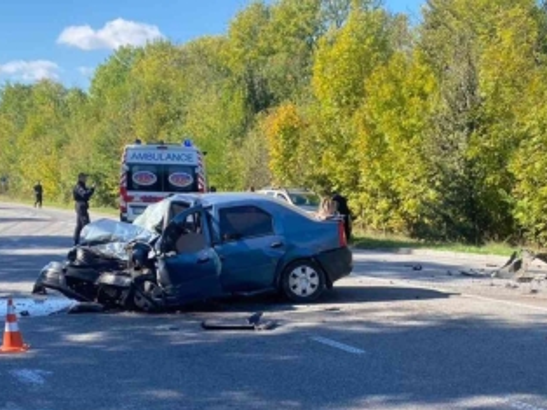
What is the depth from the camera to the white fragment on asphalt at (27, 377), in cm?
860.9
